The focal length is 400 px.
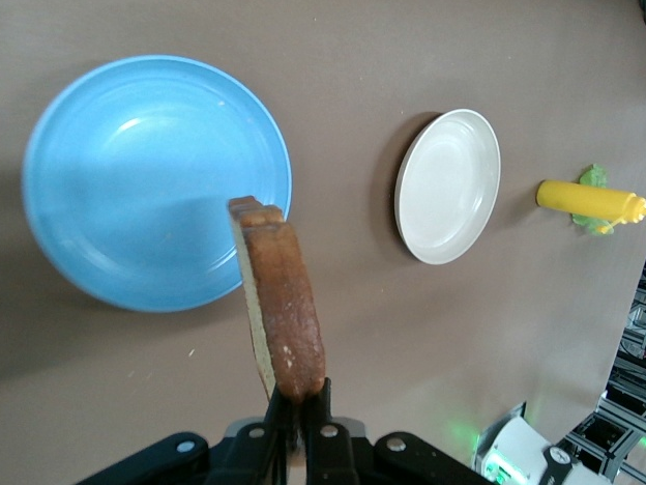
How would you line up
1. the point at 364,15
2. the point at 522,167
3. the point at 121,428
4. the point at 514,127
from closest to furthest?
1. the point at 121,428
2. the point at 364,15
3. the point at 514,127
4. the point at 522,167

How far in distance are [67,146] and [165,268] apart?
11.8 centimetres

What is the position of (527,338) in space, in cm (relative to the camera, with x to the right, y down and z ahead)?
(43.9, 20.6, 84.8)

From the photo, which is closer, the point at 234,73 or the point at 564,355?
the point at 234,73

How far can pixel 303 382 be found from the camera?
0.14 meters

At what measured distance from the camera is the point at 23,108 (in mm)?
269

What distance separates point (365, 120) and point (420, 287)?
25.8 cm

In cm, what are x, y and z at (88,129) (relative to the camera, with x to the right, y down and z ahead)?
(-16.6, -8.0, 28.4)

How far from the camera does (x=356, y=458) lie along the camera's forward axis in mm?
110

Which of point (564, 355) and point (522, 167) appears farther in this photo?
point (564, 355)

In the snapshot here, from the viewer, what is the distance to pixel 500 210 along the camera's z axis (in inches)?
25.39

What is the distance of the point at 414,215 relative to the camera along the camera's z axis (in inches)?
20.30

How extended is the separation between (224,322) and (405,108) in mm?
312

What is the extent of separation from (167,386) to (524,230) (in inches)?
24.60

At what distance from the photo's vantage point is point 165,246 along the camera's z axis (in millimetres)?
340

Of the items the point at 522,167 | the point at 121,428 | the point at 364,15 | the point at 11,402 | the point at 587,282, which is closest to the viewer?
the point at 11,402

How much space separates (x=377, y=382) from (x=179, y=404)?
288 millimetres

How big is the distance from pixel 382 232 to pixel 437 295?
173 millimetres

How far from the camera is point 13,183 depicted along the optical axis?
0.907 ft

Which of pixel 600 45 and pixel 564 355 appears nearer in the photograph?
pixel 600 45

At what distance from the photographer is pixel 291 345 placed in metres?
0.14

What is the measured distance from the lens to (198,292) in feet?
1.17

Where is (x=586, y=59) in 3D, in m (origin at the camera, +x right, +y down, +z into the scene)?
(0.447, -0.310, 0.674)
